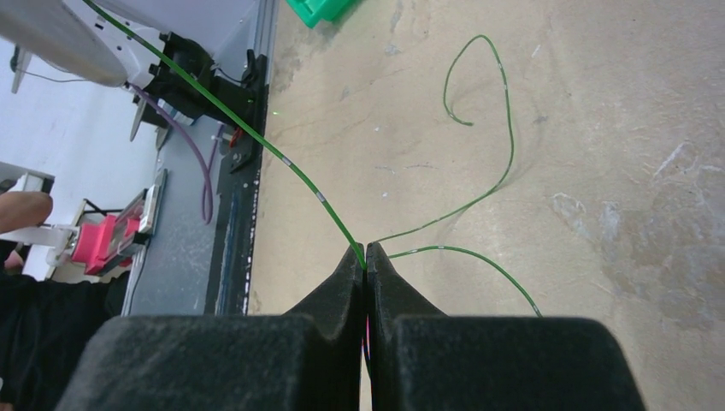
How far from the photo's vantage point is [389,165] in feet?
1.08

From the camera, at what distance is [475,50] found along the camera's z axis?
29.1 cm

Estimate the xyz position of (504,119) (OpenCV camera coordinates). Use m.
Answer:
(0.094, -0.064, 0.256)

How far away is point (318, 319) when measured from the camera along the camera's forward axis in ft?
0.24

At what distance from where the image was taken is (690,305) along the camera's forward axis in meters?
0.16

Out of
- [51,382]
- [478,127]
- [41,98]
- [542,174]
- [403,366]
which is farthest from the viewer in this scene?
[41,98]

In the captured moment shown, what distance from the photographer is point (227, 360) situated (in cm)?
3.2

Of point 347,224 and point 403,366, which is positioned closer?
point 403,366

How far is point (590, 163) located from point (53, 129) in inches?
121.85

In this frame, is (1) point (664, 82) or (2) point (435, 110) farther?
(2) point (435, 110)

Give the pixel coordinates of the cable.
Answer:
(286, 161)

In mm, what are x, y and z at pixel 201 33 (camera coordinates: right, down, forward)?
(-362, -383, 793)

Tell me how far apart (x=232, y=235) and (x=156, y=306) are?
0.949 ft

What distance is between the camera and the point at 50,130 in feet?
7.72

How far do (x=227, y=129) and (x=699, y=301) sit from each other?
0.63 metres

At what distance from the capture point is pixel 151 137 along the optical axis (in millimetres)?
2801

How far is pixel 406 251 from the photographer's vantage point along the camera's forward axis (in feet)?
0.95

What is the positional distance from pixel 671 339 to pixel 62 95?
128.91 inches
